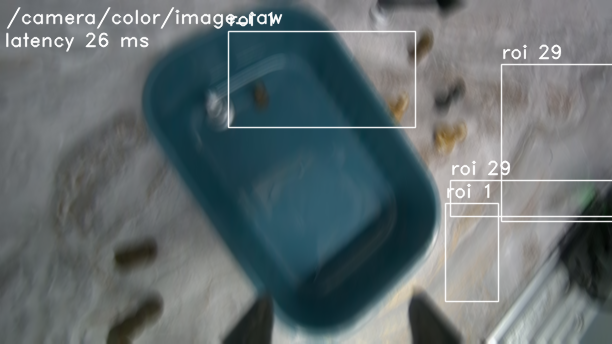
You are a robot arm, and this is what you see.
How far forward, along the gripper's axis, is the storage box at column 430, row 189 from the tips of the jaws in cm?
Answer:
12.1 centimeters.
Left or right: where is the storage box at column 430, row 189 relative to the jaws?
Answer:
Right.
